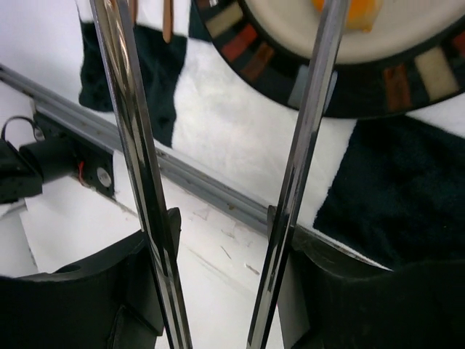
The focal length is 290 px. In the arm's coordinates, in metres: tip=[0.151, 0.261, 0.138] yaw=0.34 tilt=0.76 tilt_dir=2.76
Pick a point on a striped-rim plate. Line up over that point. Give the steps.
Striped-rim plate: at (276, 65)
Spot straight below the gripper: (301, 159)
Error right in the picture: about -0.016 m
Error up in the picture: about 0.068 m
Picture right, in the arm's axes = (cos(yaw), sin(yaw)) = (cos(0.34), sin(0.34)) = (0.943, 0.333)
Picture up, in the arm's axes = (-sin(yaw), cos(yaw)) = (-0.333, 0.943)
Move = error right * picture right + error up * picture up = -0.016 * (0.943, 0.333) + 0.068 * (-0.333, 0.943) = (-0.038, 0.059) m
New position = tip + move = (0.151, 0.261) + (-0.038, 0.059) = (0.113, 0.320) m
Length of the move = sqrt((-0.038)^2 + 0.059^2) = 0.070 m
Lined up before moving (within 0.02 m)? 0.070 >= 0.02, so no
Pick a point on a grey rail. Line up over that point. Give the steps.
Grey rail: at (211, 189)
Spot straight below the gripper: (301, 159)
Error right in the picture: about -0.102 m
Error up in the picture: about -0.057 m
Picture right, in the arm's axes = (cos(yaw), sin(yaw)) = (cos(0.34), sin(0.34)) = (0.943, 0.333)
Picture up, in the arm's axes = (-sin(yaw), cos(yaw)) = (-0.333, 0.943)
Move = error right * picture right + error up * picture up = -0.102 * (0.943, 0.333) + (-0.057) * (-0.333, 0.943) = (-0.077, -0.088) m
New position = tip + move = (0.151, 0.261) + (-0.077, -0.088) = (0.074, 0.173) m
Length of the move = sqrt((-0.077)^2 + (-0.088)^2) = 0.117 m
Lined up before moving (within 0.02 m)? 0.117 >= 0.02, so no
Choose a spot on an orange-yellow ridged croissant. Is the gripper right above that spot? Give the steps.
Orange-yellow ridged croissant: at (361, 11)
Spot straight below the gripper: (301, 159)
Error right in the picture: about 0.037 m
Error up in the picture: about 0.095 m
Picture right, in the arm's axes = (cos(yaw), sin(yaw)) = (cos(0.34), sin(0.34)) = (0.943, 0.333)
Picture up, in the arm's axes = (-sin(yaw), cos(yaw)) = (-0.333, 0.943)
Move = error right * picture right + error up * picture up = 0.037 * (0.943, 0.333) + 0.095 * (-0.333, 0.943) = (0.003, 0.102) m
New position = tip + move = (0.151, 0.261) + (0.003, 0.102) = (0.154, 0.363) m
Length of the move = sqrt(0.003^2 + 0.102^2) = 0.102 m
Lined up (within 0.02 m)? 0.102 >= 0.02, so no
